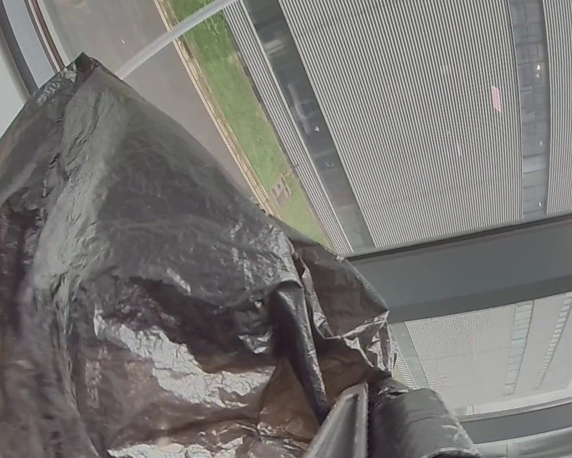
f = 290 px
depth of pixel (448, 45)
around 37.5 cm
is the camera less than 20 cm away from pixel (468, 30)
no
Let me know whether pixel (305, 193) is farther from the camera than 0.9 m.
no
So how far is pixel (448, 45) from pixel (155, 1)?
around 52.9 cm
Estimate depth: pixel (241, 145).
around 60.6 cm
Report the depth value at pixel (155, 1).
around 46.2 cm
